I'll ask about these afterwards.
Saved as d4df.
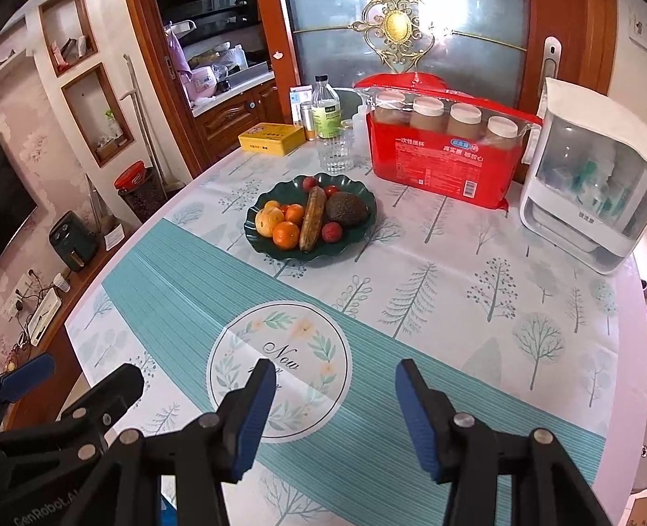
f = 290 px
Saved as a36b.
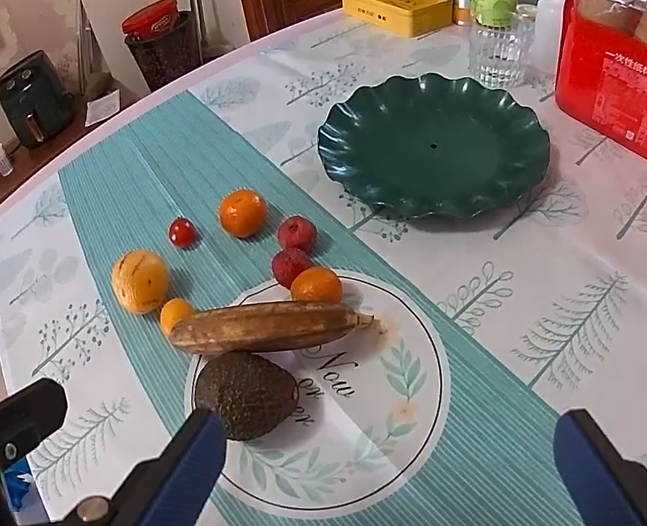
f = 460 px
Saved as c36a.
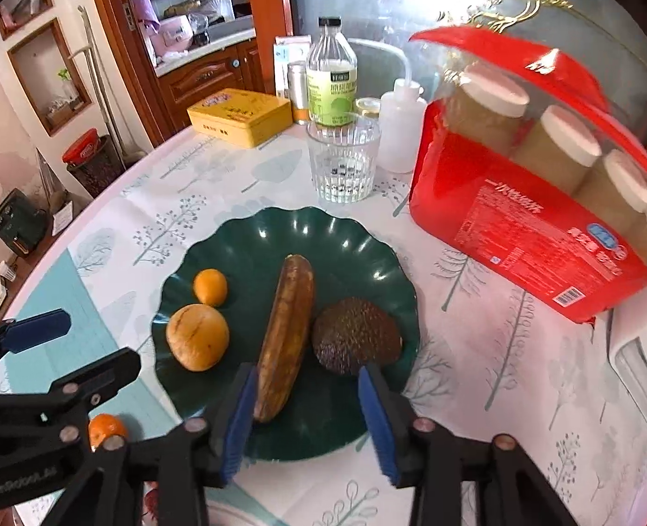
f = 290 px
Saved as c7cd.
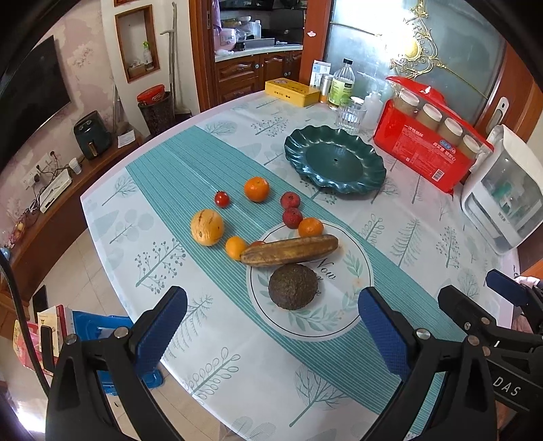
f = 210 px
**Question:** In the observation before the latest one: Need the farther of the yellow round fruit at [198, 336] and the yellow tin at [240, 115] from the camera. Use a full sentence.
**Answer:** Checking the yellow round fruit at [198, 336] against the yellow tin at [240, 115], the farther from the camera turns out to be the yellow tin.

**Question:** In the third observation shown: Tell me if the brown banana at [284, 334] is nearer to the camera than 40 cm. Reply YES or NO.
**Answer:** YES

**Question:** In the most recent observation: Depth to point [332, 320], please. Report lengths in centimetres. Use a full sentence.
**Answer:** The depth at point [332, 320] is 27.4 cm.

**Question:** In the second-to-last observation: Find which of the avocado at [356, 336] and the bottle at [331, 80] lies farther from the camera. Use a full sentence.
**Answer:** Of the avocado at [356, 336] and the bottle at [331, 80], the camera is farther from the bottle.

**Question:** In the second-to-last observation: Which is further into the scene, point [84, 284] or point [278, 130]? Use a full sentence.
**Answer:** Of the pair point [84, 284] and point [278, 130], the one farther out is point [278, 130].

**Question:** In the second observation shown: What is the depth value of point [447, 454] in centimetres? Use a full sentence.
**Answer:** Point [447, 454] lies at roughly 28.4 cm from the camera.

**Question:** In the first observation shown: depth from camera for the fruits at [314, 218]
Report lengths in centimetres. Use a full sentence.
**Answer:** The estimated depth of the fruits at [314, 218] from the camera is 46.0 cm.

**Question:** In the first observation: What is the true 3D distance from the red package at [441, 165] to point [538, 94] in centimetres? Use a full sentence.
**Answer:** Measured point to point, the red package at [441, 165] and point [538, 94] are 30.8 cm apart.

